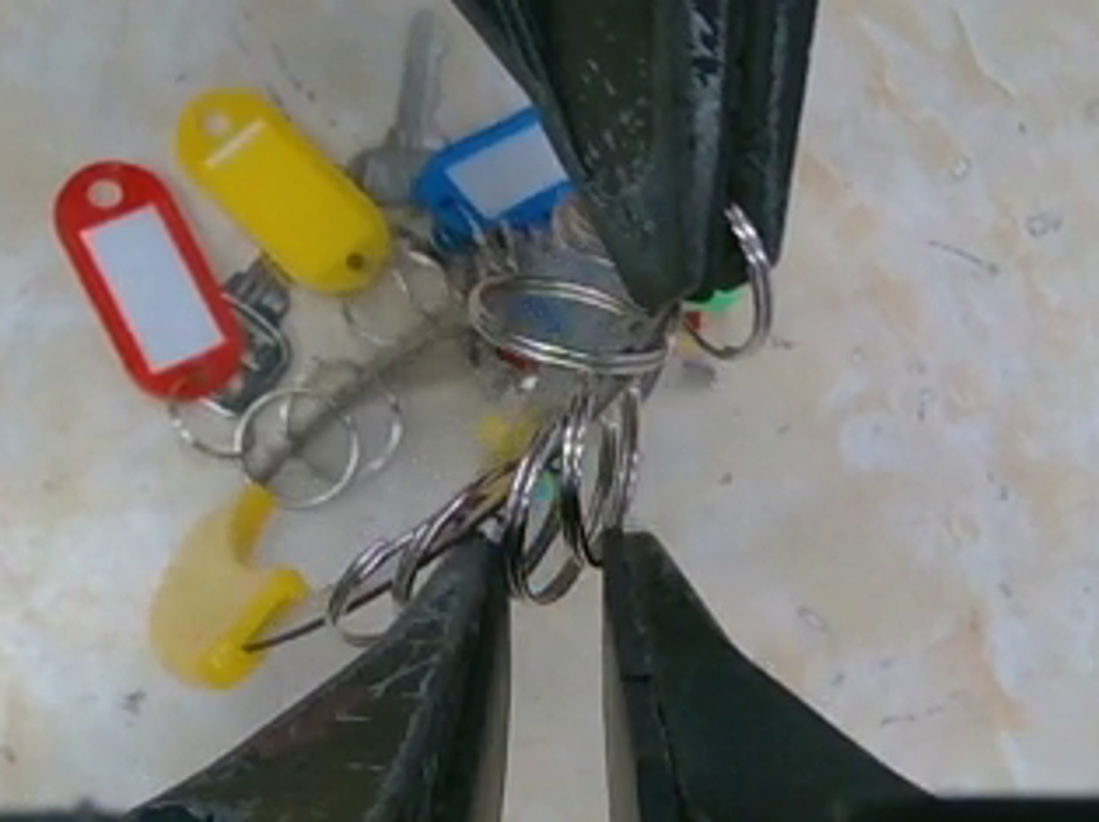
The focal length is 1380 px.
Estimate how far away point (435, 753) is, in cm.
8.6
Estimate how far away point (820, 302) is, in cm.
30.6
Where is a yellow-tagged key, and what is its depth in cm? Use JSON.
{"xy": [267, 176], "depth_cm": 26.5}
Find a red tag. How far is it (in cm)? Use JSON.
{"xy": [166, 316], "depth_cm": 25.5}
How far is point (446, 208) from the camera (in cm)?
26.6
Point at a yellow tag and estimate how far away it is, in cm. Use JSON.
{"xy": [222, 596], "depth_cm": 24.9}
